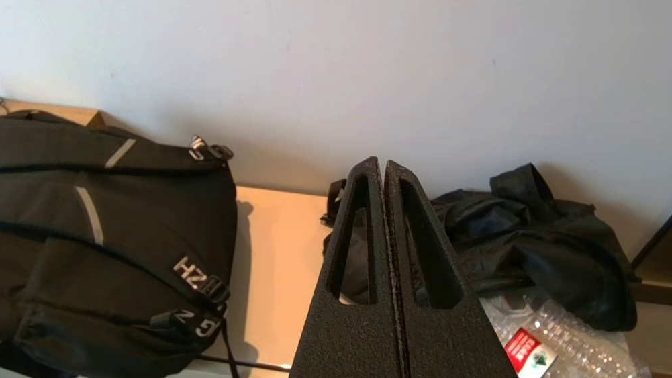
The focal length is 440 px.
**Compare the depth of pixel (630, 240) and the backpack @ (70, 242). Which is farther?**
That's pixel (630, 240).

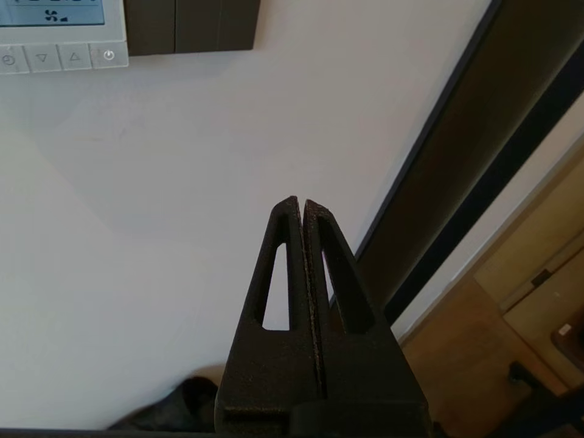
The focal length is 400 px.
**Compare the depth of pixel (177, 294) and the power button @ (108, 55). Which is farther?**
That's pixel (177, 294).

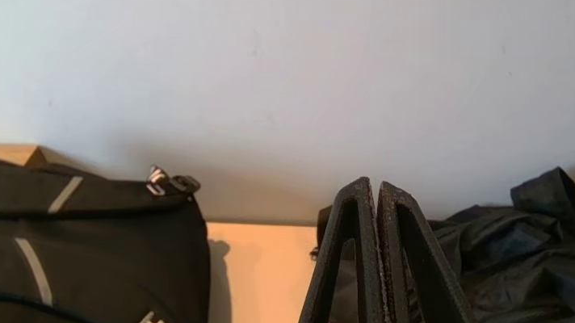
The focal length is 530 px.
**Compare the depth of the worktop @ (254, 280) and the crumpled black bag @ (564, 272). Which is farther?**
That's the worktop.

